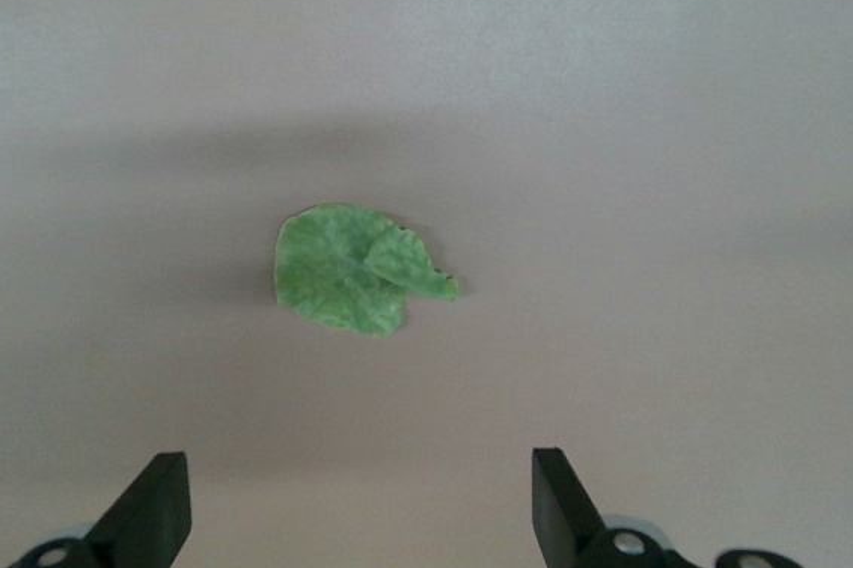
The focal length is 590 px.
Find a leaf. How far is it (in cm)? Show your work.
Pixel: (348, 265)
Endpoints: (276, 254), (455, 287)
Apparent size = √((455 − 276)² + (287 − 254)²) = 182 px
True size ≈ 14.1 cm
Depth = focal length × true size / apparent size = 590 × 14.1 / 182 = 45.7 cm
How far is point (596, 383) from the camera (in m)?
0.479
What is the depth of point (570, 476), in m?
0.132
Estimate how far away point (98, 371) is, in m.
0.488
